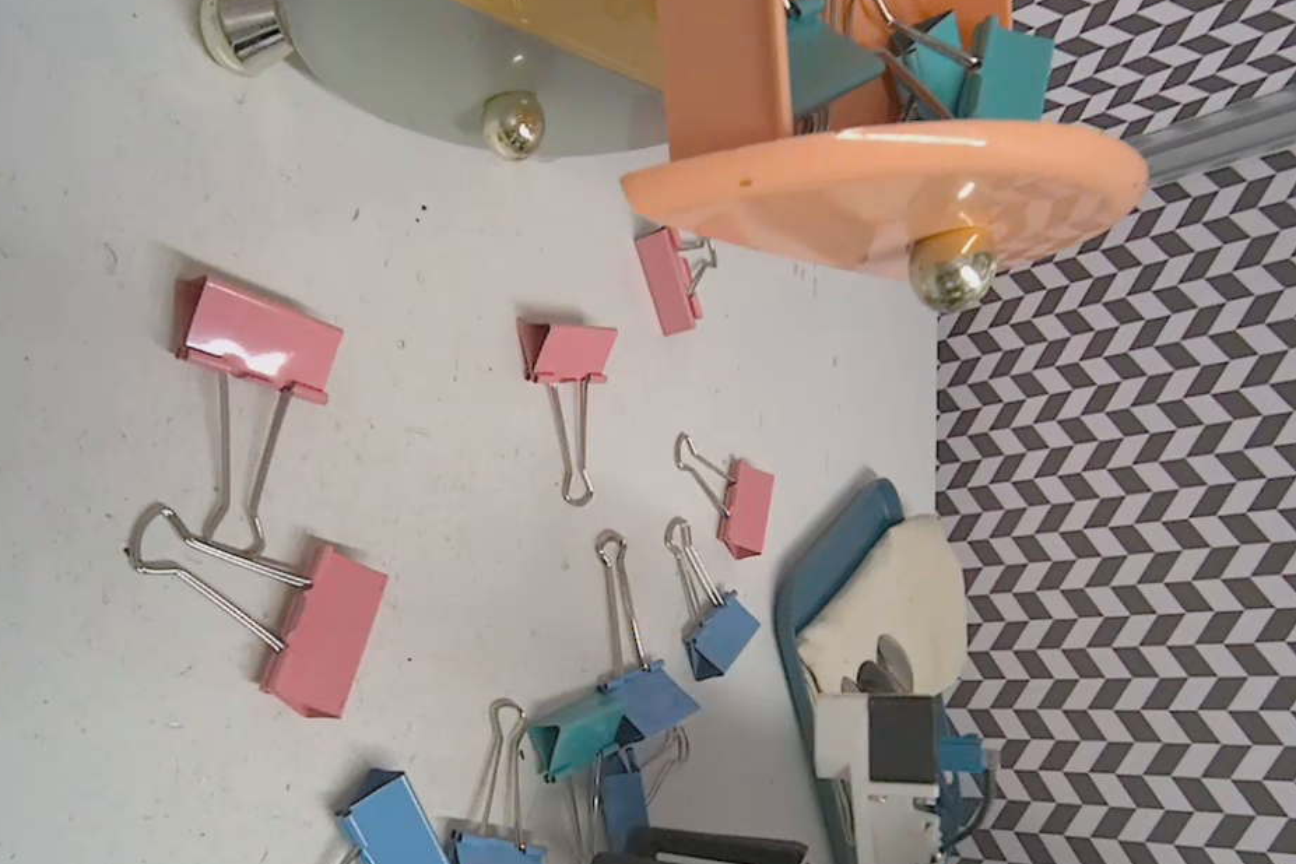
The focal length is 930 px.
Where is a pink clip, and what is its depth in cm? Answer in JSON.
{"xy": [252, 339], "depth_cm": 31.1}
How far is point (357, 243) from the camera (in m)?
0.36
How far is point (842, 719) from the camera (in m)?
0.36
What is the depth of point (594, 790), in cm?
45.4
